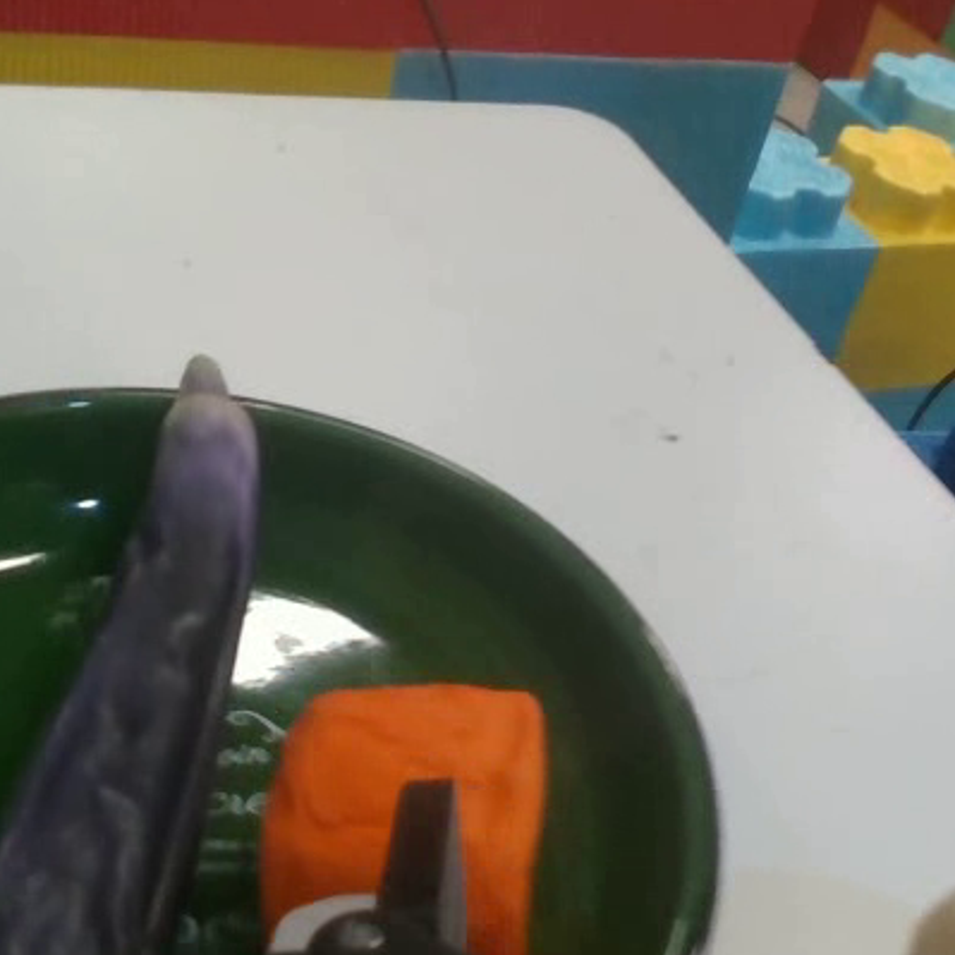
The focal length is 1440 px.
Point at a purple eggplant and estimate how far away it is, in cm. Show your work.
Location: (77, 896)
Edges: (45, 737), (206, 804)
Span in the image = sqrt((206 - 45)^2 + (804 - 737)^2) = 174 px
Actual span: about 3.3 cm
Depth = focal length * actual span / span in the image = 1440 * 3.3 / 174 = 27.3 cm
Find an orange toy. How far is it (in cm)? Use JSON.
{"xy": [357, 745], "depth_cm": 26.6}
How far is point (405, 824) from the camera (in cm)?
16.7
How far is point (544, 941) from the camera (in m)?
0.30
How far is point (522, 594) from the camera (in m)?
0.36
